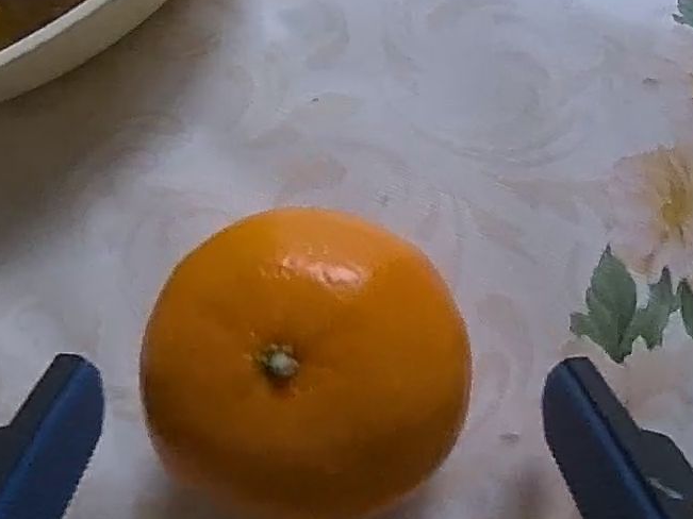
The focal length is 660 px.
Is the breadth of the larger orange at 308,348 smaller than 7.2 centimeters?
yes
